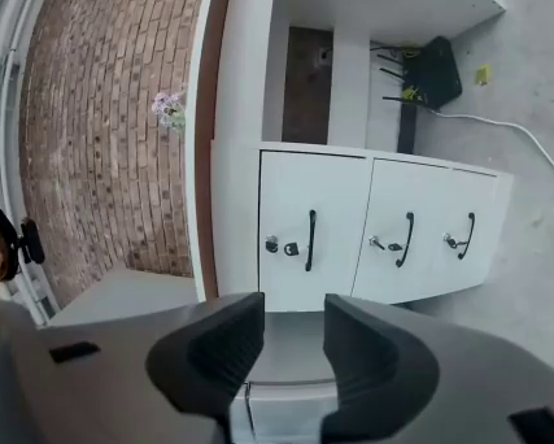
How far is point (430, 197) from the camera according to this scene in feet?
1.03

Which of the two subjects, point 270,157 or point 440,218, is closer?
point 270,157

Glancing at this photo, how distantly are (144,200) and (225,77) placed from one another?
2.800 feet

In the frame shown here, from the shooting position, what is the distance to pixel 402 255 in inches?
13.80

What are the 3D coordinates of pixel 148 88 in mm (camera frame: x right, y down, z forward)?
(-606, -587, 704)

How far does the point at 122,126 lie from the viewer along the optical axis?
0.76 meters

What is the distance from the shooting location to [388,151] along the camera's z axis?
73.5 cm

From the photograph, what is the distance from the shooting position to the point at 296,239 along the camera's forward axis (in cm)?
33.4

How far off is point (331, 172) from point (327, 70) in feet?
2.24

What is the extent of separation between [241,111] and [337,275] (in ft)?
1.09

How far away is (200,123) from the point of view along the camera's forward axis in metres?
0.23

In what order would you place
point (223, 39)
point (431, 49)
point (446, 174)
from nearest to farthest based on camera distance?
point (223, 39) → point (446, 174) → point (431, 49)

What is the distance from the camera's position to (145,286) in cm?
83.7

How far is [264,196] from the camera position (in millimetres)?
311

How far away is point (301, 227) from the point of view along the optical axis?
328 millimetres

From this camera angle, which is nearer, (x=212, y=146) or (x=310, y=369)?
(x=212, y=146)

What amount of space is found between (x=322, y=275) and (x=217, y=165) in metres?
0.27

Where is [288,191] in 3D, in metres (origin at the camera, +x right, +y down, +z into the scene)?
(0.018, -0.048, 0.309)

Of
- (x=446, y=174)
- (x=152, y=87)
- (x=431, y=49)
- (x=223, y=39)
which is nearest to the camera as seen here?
(x=223, y=39)

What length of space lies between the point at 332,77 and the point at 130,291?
1.23 metres

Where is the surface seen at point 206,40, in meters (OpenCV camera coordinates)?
(-0.099, -0.234, 0.192)

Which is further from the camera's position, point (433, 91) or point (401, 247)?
point (433, 91)

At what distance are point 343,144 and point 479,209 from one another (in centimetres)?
49.7
